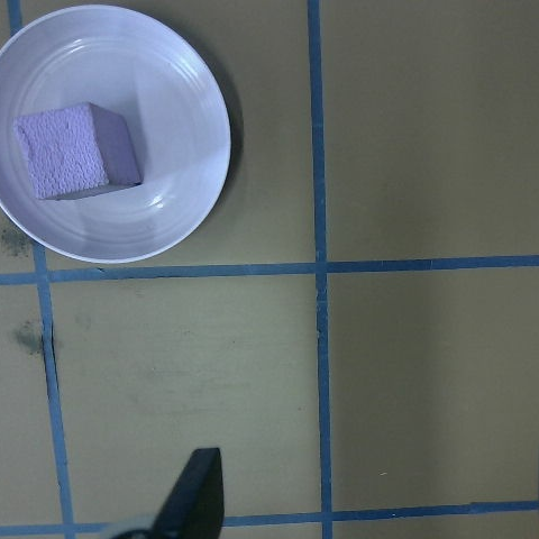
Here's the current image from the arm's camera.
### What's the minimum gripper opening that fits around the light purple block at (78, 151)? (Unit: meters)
around 0.08 m

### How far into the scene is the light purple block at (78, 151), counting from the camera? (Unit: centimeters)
around 37 cm

